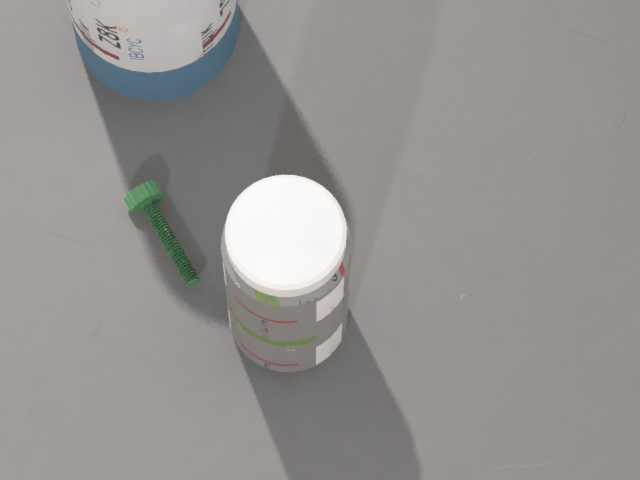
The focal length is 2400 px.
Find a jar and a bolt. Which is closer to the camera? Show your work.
Jar: pixel (287, 272), depth ~ 109.3 cm
Bolt: pixel (147, 205), depth ~ 123.9 cm
Compare the depths: 109.3 < 123.9
Closer: jar
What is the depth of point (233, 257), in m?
1.10
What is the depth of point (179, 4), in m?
1.16
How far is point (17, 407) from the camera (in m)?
1.22
